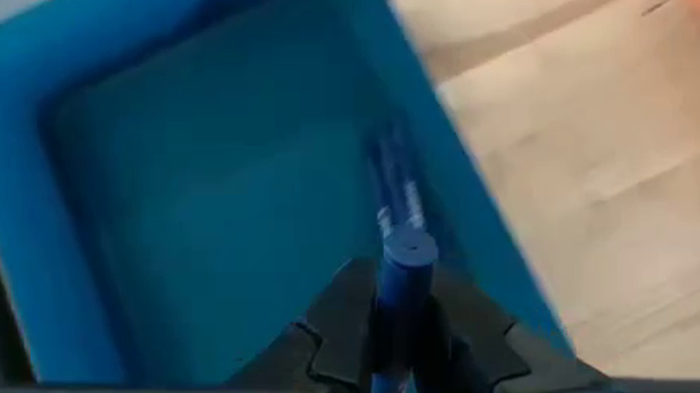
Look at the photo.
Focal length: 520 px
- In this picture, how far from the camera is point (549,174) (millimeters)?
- 261 millimeters
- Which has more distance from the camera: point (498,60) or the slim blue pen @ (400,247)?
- point (498,60)
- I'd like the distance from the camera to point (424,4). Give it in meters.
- 0.279 meters
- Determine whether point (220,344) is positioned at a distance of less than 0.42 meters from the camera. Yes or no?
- yes
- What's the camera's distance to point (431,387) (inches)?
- 3.2 inches
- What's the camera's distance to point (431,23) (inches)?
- 10.9 inches
